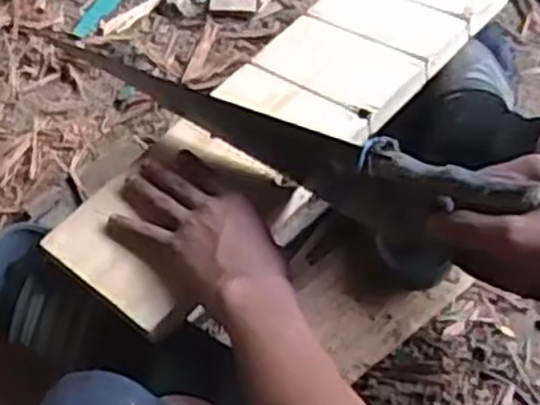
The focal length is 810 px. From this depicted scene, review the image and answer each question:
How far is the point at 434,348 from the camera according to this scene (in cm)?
71.7

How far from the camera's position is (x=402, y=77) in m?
0.649

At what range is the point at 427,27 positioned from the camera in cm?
69.1

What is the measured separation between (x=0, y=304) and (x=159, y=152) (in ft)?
0.588

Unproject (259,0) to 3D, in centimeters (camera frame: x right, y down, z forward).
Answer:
(-1.2, -22.0, 87.1)

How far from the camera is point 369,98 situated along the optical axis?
648 mm

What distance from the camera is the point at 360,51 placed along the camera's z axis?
683 mm

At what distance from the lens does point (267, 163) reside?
615 millimetres

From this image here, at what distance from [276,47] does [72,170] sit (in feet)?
0.783

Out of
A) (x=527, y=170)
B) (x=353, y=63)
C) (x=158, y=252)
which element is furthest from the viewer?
(x=353, y=63)

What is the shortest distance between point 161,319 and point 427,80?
11.81 inches

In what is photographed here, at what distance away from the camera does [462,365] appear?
71.9 centimetres

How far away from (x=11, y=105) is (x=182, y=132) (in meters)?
0.261

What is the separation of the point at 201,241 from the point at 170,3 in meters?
0.404

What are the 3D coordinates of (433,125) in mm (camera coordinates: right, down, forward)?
(131, -63, 666)

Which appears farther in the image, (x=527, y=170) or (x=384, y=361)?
(x=384, y=361)

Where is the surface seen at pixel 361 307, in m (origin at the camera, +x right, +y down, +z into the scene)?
(0.075, 0.087, 0.689)

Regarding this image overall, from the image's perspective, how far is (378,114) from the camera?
0.647 metres

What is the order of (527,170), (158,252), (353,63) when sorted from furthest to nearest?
(353,63), (158,252), (527,170)

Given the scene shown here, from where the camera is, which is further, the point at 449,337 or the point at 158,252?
the point at 449,337

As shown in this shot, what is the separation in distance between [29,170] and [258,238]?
33.5 centimetres

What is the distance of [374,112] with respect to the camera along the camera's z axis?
2.111ft
